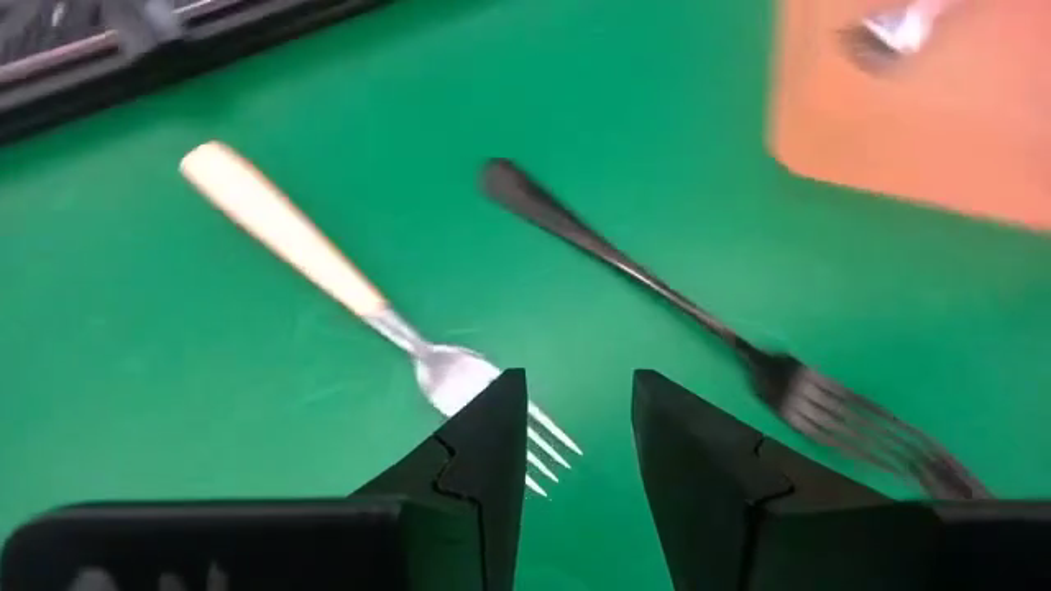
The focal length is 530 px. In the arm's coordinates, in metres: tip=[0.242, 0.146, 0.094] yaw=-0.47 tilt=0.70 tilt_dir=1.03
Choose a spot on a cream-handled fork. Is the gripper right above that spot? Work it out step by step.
Cream-handled fork: at (454, 370)
Spot straight below the gripper: (542, 441)
Gap right in the image ~ -0.035 m
Gap up in the image ~ 0.027 m
Image right, in the arm's axes = (cos(yaw), sin(yaw)) = (cos(-0.47), sin(-0.47)) = (0.892, -0.453)
Image up, in the arm's axes = (-sin(yaw), cos(yaw)) = (0.453, 0.892)
Move = gap right * image right + gap up * image up = -0.035 * (0.892, -0.453) + 0.027 * (0.453, 0.892) = (-0.019, 0.040) m
Goal = tip + move = (0.242, 0.146) + (-0.019, 0.040) = (0.223, 0.186) m
Length of the move = sqrt((-0.019)**2 + 0.040**2) = 0.044 m
Lined up (within 0.02 m)? 0.044 >= 0.02, so no
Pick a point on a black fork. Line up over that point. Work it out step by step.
Black fork: at (838, 417)
Spot straight below the gripper: (542, 441)
Gap right in the image ~ 0.118 m
Gap up in the image ~ 0.010 m
Image right, in the arm's axes = (cos(yaw), sin(yaw)) = (cos(-0.47), sin(-0.47)) = (0.892, -0.453)
Image up, in the arm's axes = (-sin(yaw), cos(yaw)) = (0.453, 0.892)
Move = gap right * image right + gap up * image up = 0.118 * (0.892, -0.453) + 0.010 * (0.453, 0.892) = (0.110, -0.045) m
Goal = tip + move = (0.242, 0.146) + (0.110, -0.045) = (0.352, 0.101) m
Length of the move = sqrt(0.110**2 + (-0.045)**2) = 0.119 m
Lined up already (within 0.02 m)? 0.119 >= 0.02, so no
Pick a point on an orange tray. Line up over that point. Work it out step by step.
Orange tray: at (925, 132)
Spot straight below the gripper: (542, 441)
Gap right in the image ~ 0.193 m
Gap up in the image ~ 0.151 m
Image right, in the arm's axes = (cos(yaw), sin(yaw)) = (cos(-0.47), sin(-0.47)) = (0.892, -0.453)
Image up, in the arm's axes = (-sin(yaw), cos(yaw)) = (0.453, 0.892)
Move = gap right * image right + gap up * image up = 0.193 * (0.892, -0.453) + 0.151 * (0.453, 0.892) = (0.241, 0.047) m
Goal = tip + move = (0.242, 0.146) + (0.241, 0.047) = (0.483, 0.193) m
Length of the move = sqrt(0.241**2 + 0.047**2) = 0.246 m
Lined up already (within 0.02 m)? 0.246 >= 0.02, so no
